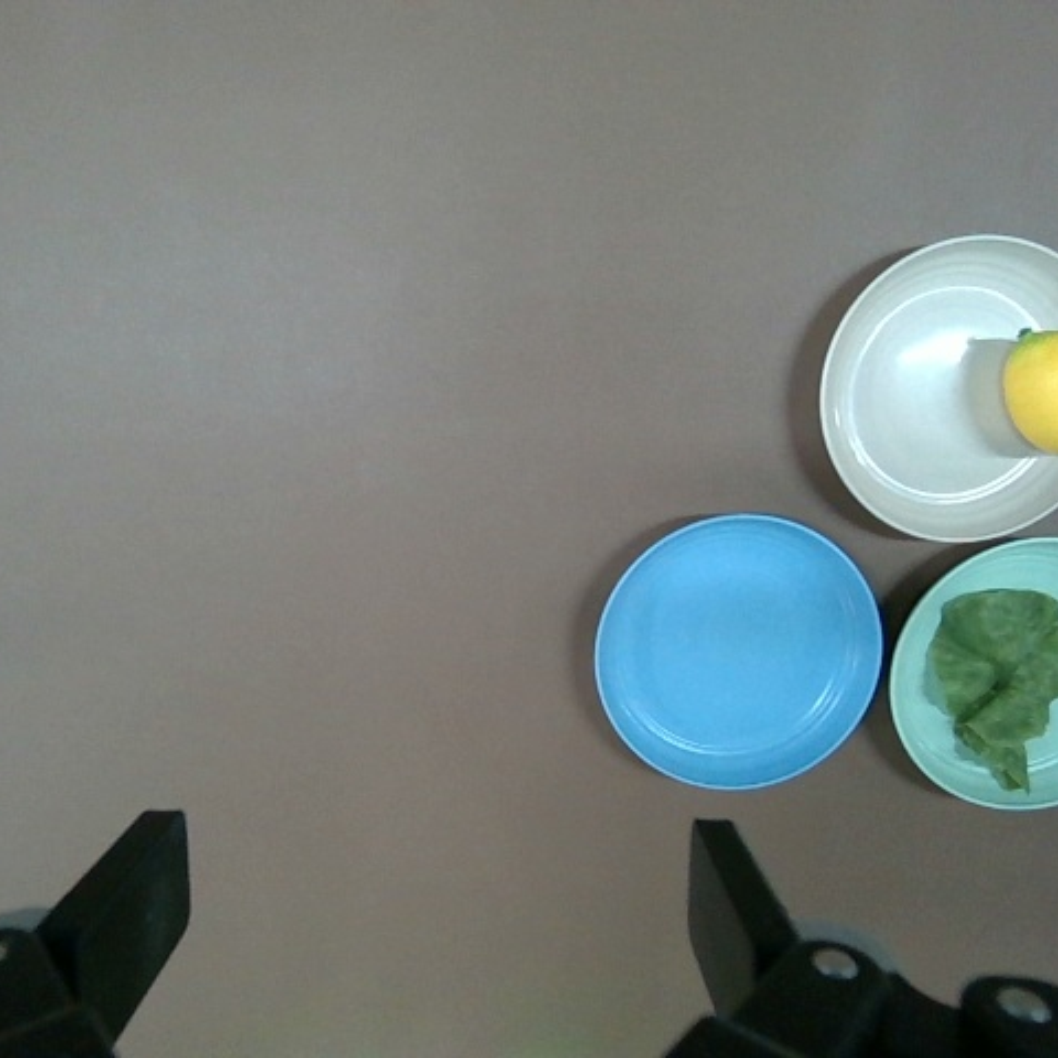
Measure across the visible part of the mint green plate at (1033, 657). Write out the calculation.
Real span ≈ 19.5 cm
Edges: (1033, 538), (1033, 807)
Span in pixels = 807 − 538 = 269 px
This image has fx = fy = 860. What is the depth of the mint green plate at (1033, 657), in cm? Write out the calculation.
Distance from the camera = focal length × real span ÷ span in pixels = 860 × 19.5 ÷ 269 = 62.3 cm
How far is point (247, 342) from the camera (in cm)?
58.3
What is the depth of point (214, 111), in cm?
55.7
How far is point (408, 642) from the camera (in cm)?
61.6
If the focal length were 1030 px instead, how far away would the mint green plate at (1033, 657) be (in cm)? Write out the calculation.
Distance from the camera = focal length × real span ÷ span in pixels = 1030 × 19.5 ÷ 269 = 74.7 cm
